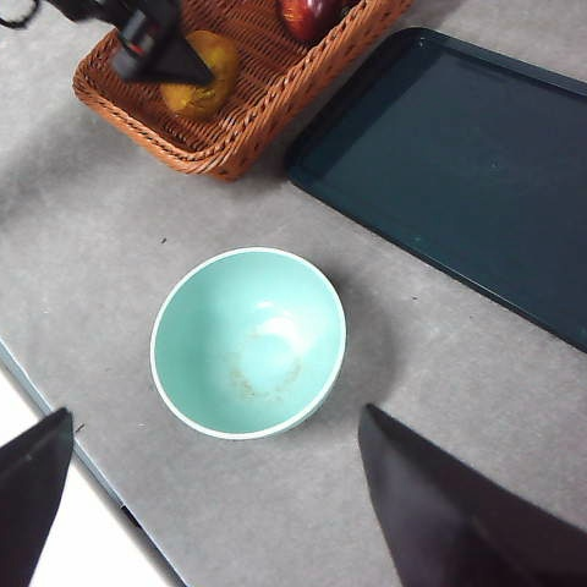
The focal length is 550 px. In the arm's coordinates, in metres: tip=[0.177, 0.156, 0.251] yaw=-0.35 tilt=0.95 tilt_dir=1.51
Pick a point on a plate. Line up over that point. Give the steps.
Plate: pixel (462, 160)
Going straight down, the gripper lands at: (363, 537)
Gap right in the picture ≈ 0.097 m
Gap up in the picture ≈ 0.232 m
Picture right, in the arm's axes = (cos(yaw), sin(yaw)) = (cos(-0.35), sin(-0.35)) = (0.939, -0.343)
Picture up, in the arm's axes = (-sin(yaw), cos(yaw)) = (0.343, 0.939)
Move = gap right × picture right + gap up × picture up = 0.097 × (0.939, -0.343) + 0.232 × (0.343, 0.939) = (0.171, 0.185) m
Goal = tip + move = (0.177, 0.156) + (0.171, 0.185) = (0.348, 0.341) m
Distance to move = √(0.171² + 0.185²) = 0.252 m
Lined up before the move (within 0.02 m)? 0.252 ≥ 0.02, so no
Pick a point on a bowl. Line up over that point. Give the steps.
Bowl: pixel (248, 344)
Going straight down, the gripper lands at: (363, 537)
Gap right in the picture ≈ -0.060 m
Gap up in the picture ≈ 0.122 m
Picture right, in the arm's axes = (cos(yaw), sin(yaw)) = (cos(-0.35), sin(-0.35)) = (0.939, -0.343)
Picture up, in the arm's axes = (-sin(yaw), cos(yaw)) = (0.343, 0.939)
Move = gap right × picture right + gap up × picture up = -0.060 × (0.939, -0.343) + 0.122 × (0.343, 0.939) = (-0.014, 0.135) m
Goal = tip + move = (0.177, 0.156) + (-0.014, 0.135) = (0.163, 0.291) m
Distance to move = √((-0.014)² + 0.135²) = 0.136 m
Lined up before the move (within 0.02 m)? 0.136 ≥ 0.02, so no
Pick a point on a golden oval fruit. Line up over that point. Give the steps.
Golden oval fruit: pixel (223, 71)
Going straight down, the gripper lands at: (363, 537)
Gap right in the picture ≈ -0.056 m
Gap up in the picture ≈ 0.326 m
Picture right, in the arm's axes = (cos(yaw), sin(yaw)) = (cos(-0.35), sin(-0.35)) = (0.939, -0.343)
Picture up, in the arm's axes = (-sin(yaw), cos(yaw)) = (0.343, 0.939)
Move = gap right × picture right + gap up × picture up = -0.056 × (0.939, -0.343) + 0.326 × (0.343, 0.939) = (0.059, 0.325) m
Goal = tip + move = (0.177, 0.156) + (0.059, 0.325) = (0.236, 0.481) m
Distance to move = √(0.059² + 0.325²) = 0.330 m
Lined up before the move (within 0.02 m)? 0.330 ≥ 0.02, so no
